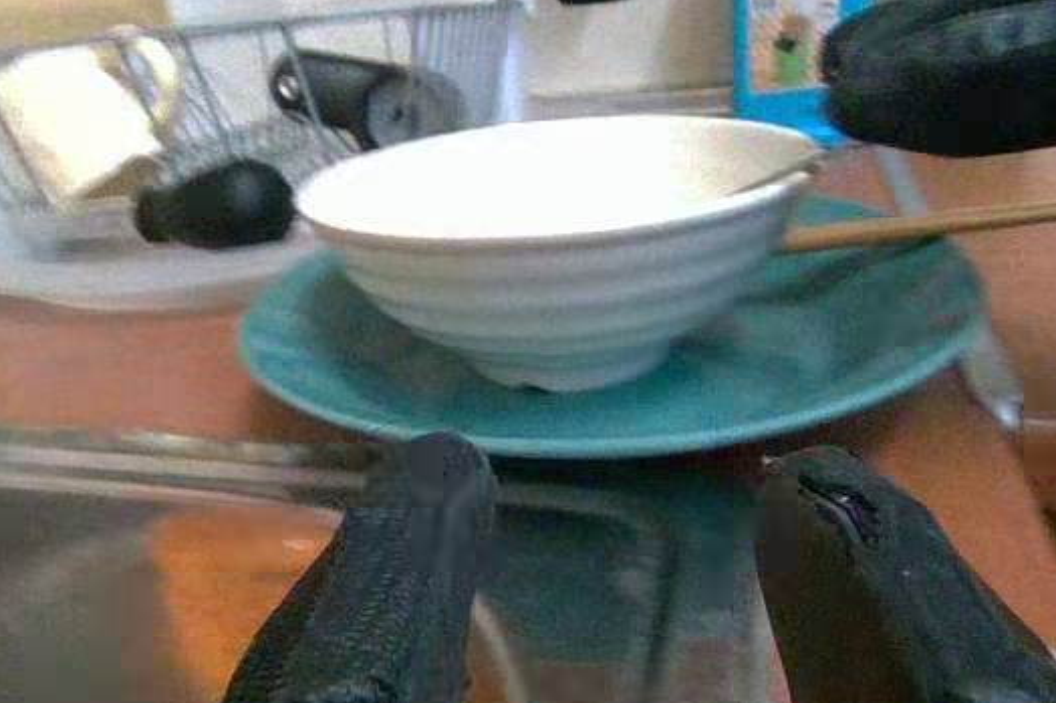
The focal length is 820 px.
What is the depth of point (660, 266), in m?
0.200
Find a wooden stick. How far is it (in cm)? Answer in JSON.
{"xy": [1004, 214], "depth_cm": 26.3}
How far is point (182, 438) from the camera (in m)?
0.271
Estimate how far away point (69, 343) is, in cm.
37.7
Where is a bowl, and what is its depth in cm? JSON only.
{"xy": [551, 250], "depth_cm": 19.1}
